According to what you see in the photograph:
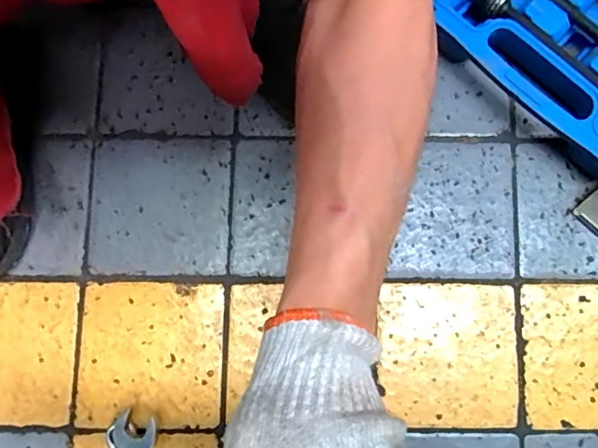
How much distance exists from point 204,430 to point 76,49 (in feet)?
1.47

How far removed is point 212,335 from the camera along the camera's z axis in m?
0.53

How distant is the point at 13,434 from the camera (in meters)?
0.54

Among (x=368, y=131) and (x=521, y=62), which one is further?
(x=521, y=62)

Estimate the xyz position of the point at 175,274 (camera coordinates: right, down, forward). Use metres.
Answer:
(-0.131, 0.055, 0.546)

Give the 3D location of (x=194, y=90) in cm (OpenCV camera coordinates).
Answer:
(-11.6, -15.1, 57.4)

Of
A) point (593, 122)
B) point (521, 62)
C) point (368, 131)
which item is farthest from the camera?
point (521, 62)

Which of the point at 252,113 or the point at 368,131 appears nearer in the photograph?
the point at 368,131

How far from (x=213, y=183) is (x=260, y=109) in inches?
3.91

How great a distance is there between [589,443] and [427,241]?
26.4cm

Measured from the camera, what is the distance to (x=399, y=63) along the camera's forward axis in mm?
276

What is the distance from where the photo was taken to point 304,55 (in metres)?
0.31

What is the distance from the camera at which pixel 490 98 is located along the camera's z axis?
21.42 inches

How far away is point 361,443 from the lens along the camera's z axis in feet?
0.67

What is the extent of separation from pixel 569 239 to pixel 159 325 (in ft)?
1.48

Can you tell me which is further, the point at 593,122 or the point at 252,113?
the point at 252,113

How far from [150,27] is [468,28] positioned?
357 millimetres

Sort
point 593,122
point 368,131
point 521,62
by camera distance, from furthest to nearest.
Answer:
point 521,62 > point 593,122 > point 368,131

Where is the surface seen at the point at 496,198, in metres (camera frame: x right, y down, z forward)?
(0.220, -0.029, 0.525)

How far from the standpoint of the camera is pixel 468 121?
1.818 ft

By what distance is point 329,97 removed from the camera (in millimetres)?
283

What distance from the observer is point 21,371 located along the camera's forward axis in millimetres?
549

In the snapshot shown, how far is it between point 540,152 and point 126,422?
52.8cm
